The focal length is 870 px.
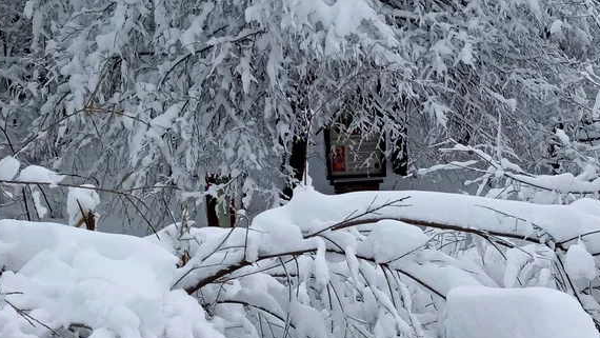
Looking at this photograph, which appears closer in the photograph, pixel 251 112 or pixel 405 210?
pixel 405 210

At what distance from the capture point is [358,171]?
14343 millimetres

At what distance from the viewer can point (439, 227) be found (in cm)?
372

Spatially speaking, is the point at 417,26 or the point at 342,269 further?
the point at 417,26

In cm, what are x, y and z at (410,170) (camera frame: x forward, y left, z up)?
(1067, -135, -1)

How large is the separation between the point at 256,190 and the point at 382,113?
1686 mm

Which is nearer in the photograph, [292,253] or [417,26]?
[292,253]

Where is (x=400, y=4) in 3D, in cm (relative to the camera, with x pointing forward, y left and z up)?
(937, -108, 174)

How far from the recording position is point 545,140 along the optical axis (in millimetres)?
9582

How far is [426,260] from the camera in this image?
3.76m

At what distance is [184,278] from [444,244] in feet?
4.13

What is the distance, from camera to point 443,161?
32.7 feet

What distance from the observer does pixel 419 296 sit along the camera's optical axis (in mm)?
3845

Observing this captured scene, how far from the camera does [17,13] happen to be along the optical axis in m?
11.3

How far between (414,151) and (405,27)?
1.75 metres

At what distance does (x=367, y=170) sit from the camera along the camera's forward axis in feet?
44.0

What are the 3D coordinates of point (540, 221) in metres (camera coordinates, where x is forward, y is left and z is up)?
(3.75, -1.06, -0.23)

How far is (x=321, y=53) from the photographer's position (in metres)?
7.86

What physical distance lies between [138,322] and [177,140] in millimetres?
5914

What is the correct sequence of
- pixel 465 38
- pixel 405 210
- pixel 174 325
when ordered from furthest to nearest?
pixel 465 38 → pixel 405 210 → pixel 174 325

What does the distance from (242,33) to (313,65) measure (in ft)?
2.39

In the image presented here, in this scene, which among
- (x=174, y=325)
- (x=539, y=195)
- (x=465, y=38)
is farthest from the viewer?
(x=465, y=38)

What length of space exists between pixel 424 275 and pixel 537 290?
75cm
